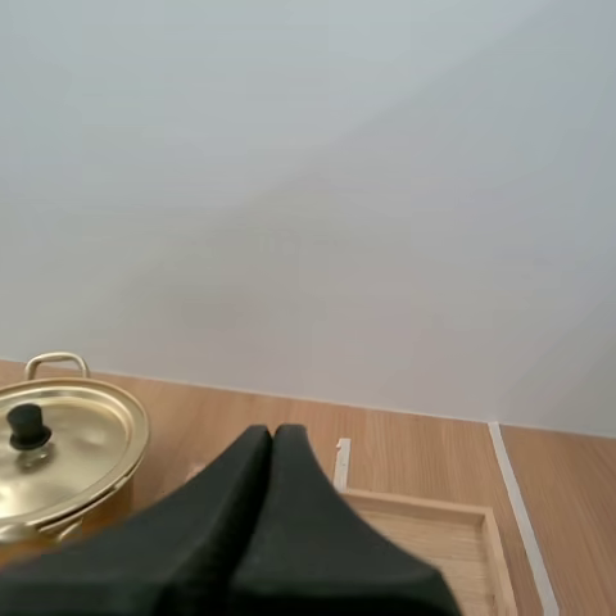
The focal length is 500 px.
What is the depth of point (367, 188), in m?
0.462
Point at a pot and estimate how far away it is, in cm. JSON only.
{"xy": [27, 467], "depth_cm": 34.9}
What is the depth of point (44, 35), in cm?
43.0
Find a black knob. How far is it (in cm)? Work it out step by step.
Pixel: (30, 435)
Endpoints: (25, 403), (32, 448)
Size in pixels = √((32 - 25)² + (448 - 403)²) = 46 px
Actual size ≈ 3.3 cm
Depth = focal length × actual size / size in pixels = 500 × 3.3 / 46 = 35.9 cm
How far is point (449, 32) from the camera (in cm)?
40.0
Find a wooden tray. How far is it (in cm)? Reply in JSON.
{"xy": [454, 538], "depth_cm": 40.4}
